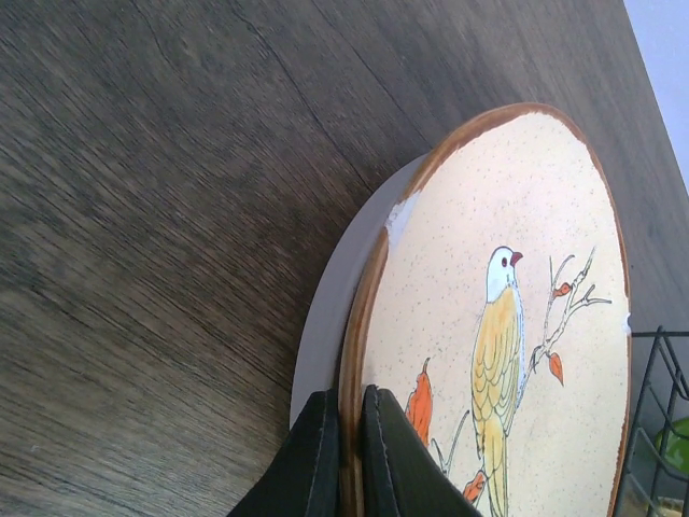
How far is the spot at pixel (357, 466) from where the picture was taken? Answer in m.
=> 0.075 meters.
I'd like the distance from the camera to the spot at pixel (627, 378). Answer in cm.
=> 21.6 centimeters.
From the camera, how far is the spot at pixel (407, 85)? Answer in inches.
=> 6.3 inches.
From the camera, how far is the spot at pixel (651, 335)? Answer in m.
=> 0.309 meters.
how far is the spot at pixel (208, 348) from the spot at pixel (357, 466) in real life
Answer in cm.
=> 5.8 centimeters.
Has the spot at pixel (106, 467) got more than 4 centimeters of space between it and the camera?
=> Yes.
